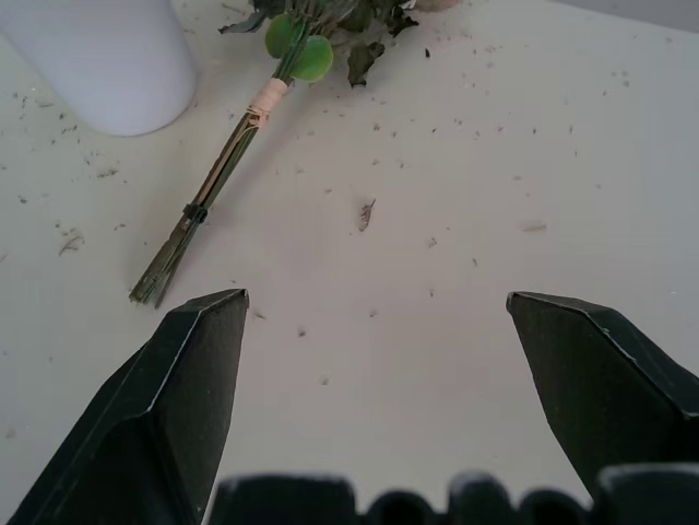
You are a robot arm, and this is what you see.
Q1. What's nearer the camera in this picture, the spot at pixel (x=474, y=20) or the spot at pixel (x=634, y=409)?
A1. It's the spot at pixel (x=634, y=409).

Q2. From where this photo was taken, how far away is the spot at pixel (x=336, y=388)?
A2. I'd estimate 20.4 centimeters.

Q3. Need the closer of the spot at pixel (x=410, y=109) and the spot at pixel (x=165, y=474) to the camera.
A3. It's the spot at pixel (x=165, y=474).

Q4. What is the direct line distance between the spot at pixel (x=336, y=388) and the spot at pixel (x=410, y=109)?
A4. It's about 17.6 centimeters.

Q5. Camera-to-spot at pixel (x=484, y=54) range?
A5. Depth: 29.2 centimeters.

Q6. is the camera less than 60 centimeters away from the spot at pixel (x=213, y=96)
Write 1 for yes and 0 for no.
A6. 1

